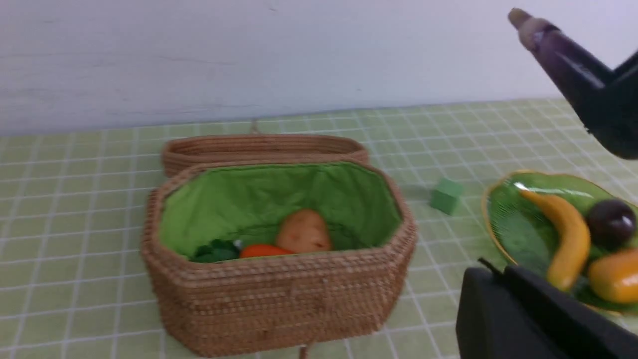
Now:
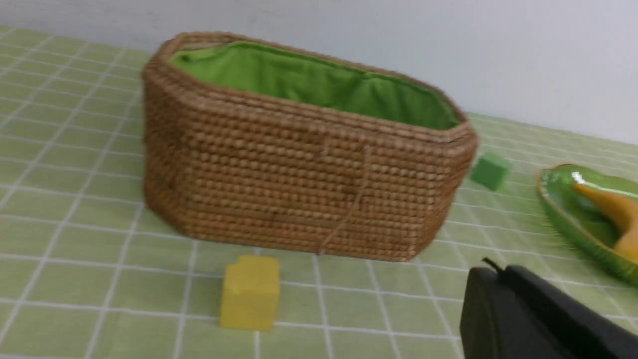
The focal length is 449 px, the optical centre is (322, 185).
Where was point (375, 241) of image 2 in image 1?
[348, 328]
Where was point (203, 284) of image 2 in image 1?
out of view
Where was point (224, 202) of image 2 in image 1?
[225, 334]
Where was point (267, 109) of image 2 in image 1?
[242, 270]
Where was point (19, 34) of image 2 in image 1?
[12, 147]
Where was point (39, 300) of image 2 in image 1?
out of view
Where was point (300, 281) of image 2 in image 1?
out of view
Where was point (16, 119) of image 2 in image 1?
[43, 263]
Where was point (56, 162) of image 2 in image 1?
[87, 303]
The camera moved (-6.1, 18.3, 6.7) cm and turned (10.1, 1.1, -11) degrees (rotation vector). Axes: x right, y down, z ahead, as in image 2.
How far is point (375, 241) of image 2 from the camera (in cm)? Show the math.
Same point in image 1: (348, 328)
Lens distortion: small
With the camera's turn undone = (348, 328) rotated by (-10.1, -1.1, 11) degrees = (303, 423)
Shift in y = 423 − 241 = 182 px
Pixels from centre = 423 − 185 = 238 px
Depth = (focal length × move down − pixels from centre × move ahead) / shift = (449 × 18.3 − 238 × 6.7) / 182 = (8216.7 − 1594.6) / 182 = 6622.1 / 182 = 36.4 cm
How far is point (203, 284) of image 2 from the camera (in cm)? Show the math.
Same point in image 1: out of view, so can't triangulate
Depth ≈ 32.4 cm
